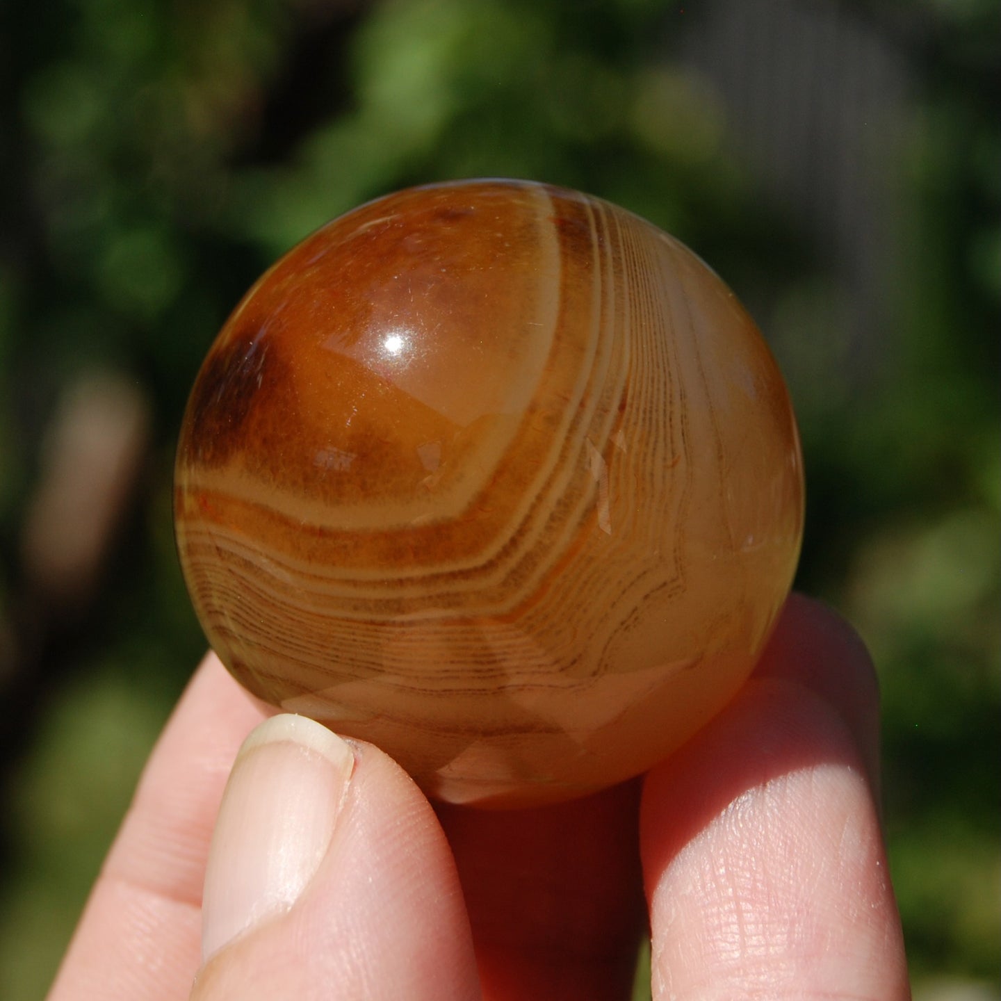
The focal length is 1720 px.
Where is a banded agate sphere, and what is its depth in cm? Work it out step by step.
Position in the image: (489, 491)
Edge pixels: (214, 350), (770, 625)
Size in the image = sqrt((770 - 214)**2 + (625 - 350)**2) = 620 px
Real size ~ 3.9 cm
Depth = focal length * real size / size in the image = 1720 * 3.9 / 620 = 10.8 cm
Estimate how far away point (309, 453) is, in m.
0.106
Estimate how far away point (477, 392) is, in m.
0.105
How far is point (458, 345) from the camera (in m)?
0.105
